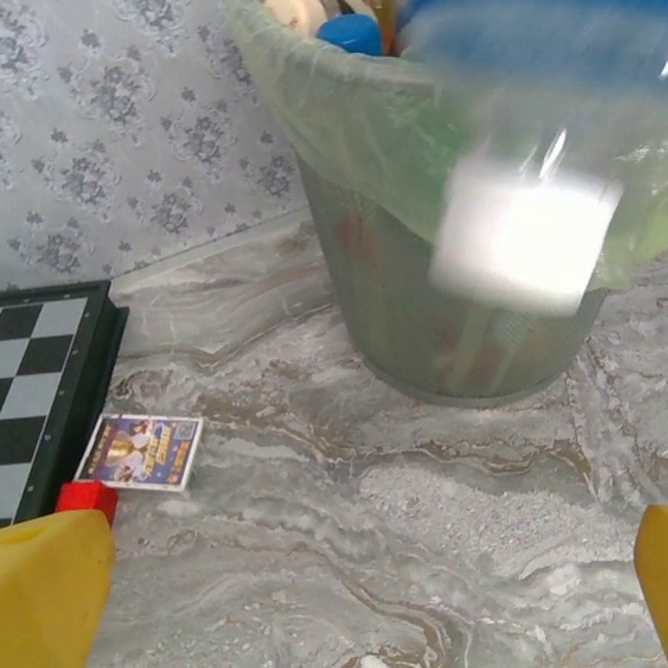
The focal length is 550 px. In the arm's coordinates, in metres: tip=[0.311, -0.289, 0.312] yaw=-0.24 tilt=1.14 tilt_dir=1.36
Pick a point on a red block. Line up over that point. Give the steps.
Red block: pixel (86, 498)
Spot straight below the gripper: below the picture
Error right in the picture ≈ -0.220 m
Error up in the picture ≈ 0.124 m
Picture right, in the arm's axes = (cos(yaw), sin(yaw)) = (cos(-0.24), sin(-0.24)) = (0.971, -0.238)
Picture up, in the arm's axes = (-sin(yaw), cos(yaw)) = (0.238, 0.971)
Move = error right * picture right + error up * picture up = -0.220 * (0.971, -0.238) + 0.124 * (0.238, 0.971) = (-0.184, 0.173) m
New position = tip + move = (0.311, -0.289) + (-0.184, 0.173) = (0.127, -0.116) m
Distance to move = sqrt((-0.184)^2 + 0.173^2) = 0.253 m
Lined up before the move (within 0.02 m)? 0.253 >= 0.02, so no
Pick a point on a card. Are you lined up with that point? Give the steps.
Card: pixel (141, 451)
Spot straight below the gripper: below the picture
Error right in the picture ≈ -0.195 m
Error up in the picture ≈ 0.165 m
Picture right, in the arm's axes = (cos(yaw), sin(yaw)) = (cos(-0.24), sin(-0.24)) = (0.971, -0.238)
Picture up, in the arm's axes = (-sin(yaw), cos(yaw)) = (0.238, 0.971)
Move = error right * picture right + error up * picture up = -0.195 * (0.971, -0.238) + 0.165 * (0.238, 0.971) = (-0.150, 0.207) m
New position = tip + move = (0.311, -0.289) + (-0.150, 0.207) = (0.161, -0.082) m
Distance to move = sqrt((-0.150)^2 + 0.207^2) = 0.256 m
Lined up (within 0.02 m)? 0.256 >= 0.02, so no
